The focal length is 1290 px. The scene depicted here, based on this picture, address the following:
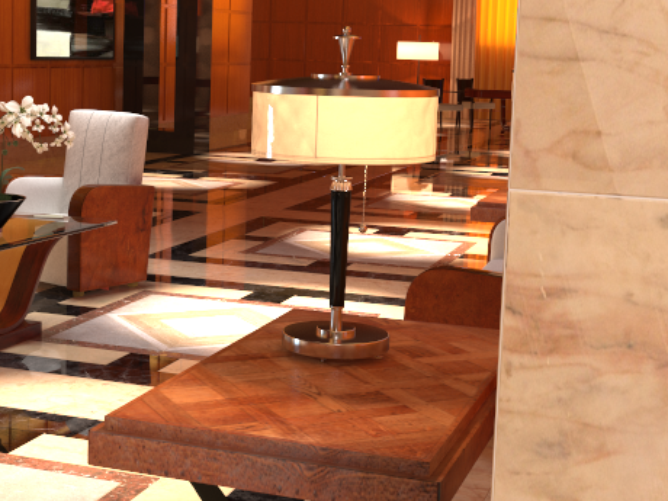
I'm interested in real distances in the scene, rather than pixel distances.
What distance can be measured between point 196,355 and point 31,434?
1338mm

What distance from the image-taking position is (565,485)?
159 centimetres

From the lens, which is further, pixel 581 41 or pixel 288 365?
pixel 288 365

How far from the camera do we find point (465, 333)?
353 centimetres

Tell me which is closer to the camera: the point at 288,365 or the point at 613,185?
the point at 613,185

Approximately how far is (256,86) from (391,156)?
14.5 inches

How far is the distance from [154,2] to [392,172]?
394 cm

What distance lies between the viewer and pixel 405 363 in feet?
10.4

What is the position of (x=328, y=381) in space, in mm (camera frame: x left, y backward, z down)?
(13, -2964, 298)

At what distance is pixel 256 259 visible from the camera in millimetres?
8251

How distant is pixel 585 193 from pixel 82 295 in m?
5.51

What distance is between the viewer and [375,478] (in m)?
2.43

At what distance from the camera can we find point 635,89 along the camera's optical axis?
1503mm

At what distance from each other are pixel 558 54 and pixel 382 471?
114cm

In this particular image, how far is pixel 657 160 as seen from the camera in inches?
59.4

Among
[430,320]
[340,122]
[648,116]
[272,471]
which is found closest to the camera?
[648,116]

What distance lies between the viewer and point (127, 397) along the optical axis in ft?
16.2

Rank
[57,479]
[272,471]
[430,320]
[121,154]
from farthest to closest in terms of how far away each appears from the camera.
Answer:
[121,154] → [430,320] → [57,479] → [272,471]

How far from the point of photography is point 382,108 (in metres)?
2.94

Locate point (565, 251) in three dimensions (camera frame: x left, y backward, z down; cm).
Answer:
(-27, -155, 0)

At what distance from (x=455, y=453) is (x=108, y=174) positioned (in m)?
4.85

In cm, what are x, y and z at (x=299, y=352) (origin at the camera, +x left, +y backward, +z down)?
(8, -313, 25)

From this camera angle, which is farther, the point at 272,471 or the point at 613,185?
the point at 272,471
